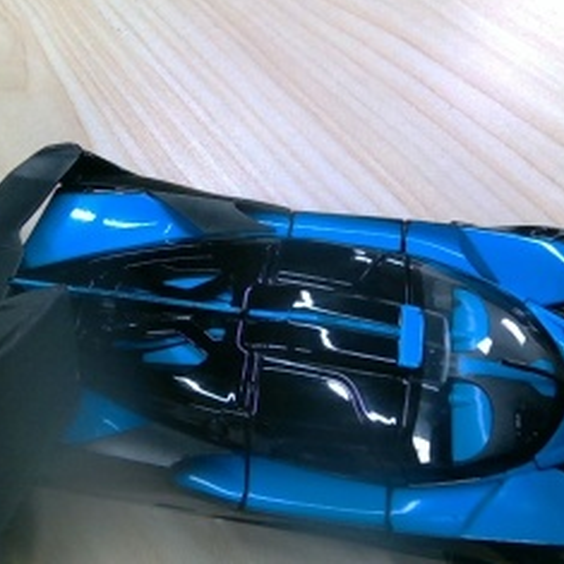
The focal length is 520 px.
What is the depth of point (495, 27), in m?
0.180
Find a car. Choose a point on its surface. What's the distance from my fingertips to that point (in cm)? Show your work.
Where the fingertips would meet: pixel (319, 305), depth ~ 11.2 cm
Car: pixel (330, 354), depth ~ 8.9 cm
Ahead = object depth - fingertip depth = 8.9 - 11.2 = -2.3 cm
Right of the fingertips ~ 0.0 cm
Down from the fingertips ~ 0.7 cm
Total distance = sqrt(ahead**2 + right**2 + down**2) = sqrt((-2.3)**2 + 0.0**2 + 0.7**2) = 2.4 cm
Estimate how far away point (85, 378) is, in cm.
9.7
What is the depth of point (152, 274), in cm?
10.3
